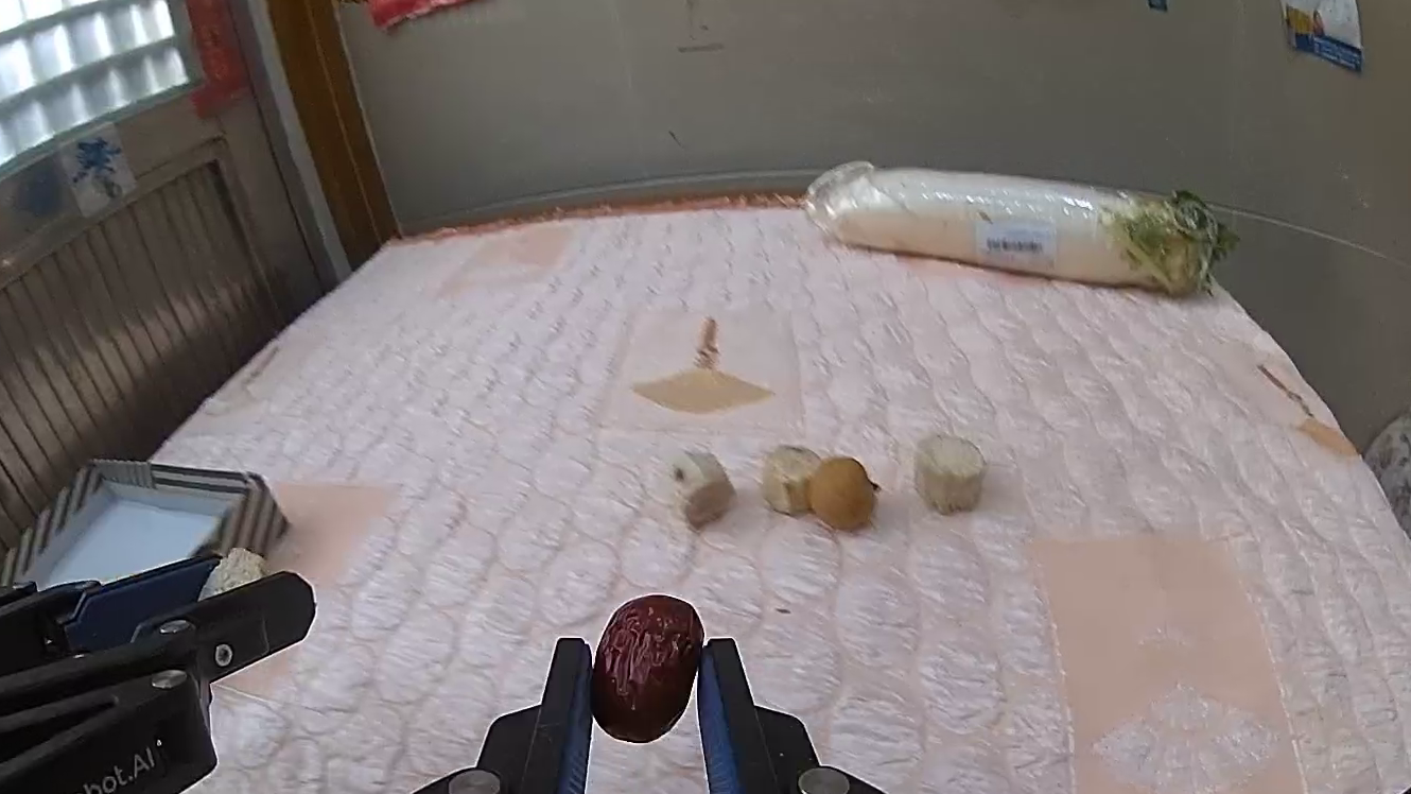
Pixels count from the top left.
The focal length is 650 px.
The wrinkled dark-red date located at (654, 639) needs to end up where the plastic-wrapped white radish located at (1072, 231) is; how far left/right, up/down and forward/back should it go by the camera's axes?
Right by 11.6 inches, up by 8.0 inches and forward by 9.0 inches.

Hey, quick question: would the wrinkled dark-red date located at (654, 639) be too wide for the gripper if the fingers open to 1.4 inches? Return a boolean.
False

